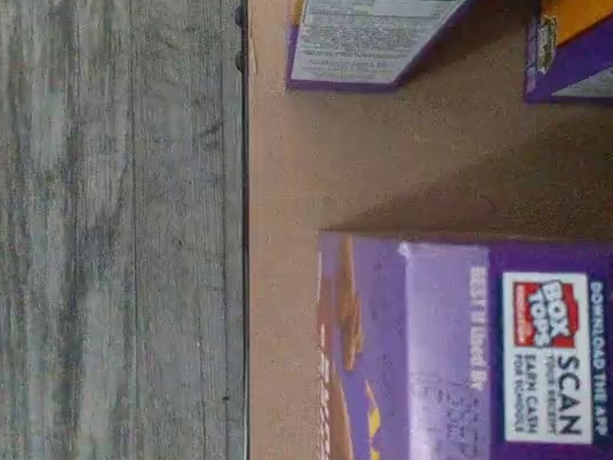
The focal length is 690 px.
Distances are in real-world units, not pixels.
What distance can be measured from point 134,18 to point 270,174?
13.0 cm

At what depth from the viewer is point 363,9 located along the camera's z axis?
18.7cm

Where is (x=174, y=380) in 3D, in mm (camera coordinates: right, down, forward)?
(-71, 80, 369)

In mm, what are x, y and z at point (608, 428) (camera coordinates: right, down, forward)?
(44, 29, 102)

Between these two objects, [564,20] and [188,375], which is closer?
[564,20]

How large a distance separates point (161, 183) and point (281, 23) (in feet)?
0.372

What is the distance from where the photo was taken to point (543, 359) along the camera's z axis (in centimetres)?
10.2

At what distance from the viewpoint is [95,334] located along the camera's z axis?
1.201ft

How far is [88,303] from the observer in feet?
1.200

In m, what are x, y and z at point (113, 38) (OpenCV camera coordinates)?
(-0.101, -0.100, 0.365)

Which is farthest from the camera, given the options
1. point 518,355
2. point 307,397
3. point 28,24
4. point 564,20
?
point 28,24

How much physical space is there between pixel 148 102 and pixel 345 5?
0.678 feet

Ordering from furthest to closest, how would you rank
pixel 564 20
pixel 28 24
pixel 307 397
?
pixel 28 24 > pixel 307 397 > pixel 564 20

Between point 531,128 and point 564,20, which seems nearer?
point 564,20

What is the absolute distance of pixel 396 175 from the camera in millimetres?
305

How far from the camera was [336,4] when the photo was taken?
0.182 meters

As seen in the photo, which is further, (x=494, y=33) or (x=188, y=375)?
(x=188, y=375)

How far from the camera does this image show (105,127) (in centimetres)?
36.5

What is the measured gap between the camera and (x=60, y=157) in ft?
1.194

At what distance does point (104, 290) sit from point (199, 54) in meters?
0.135

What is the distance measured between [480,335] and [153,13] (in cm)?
31.2

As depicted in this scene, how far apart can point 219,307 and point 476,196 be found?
149 millimetres

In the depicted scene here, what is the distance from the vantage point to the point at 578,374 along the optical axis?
0.335ft
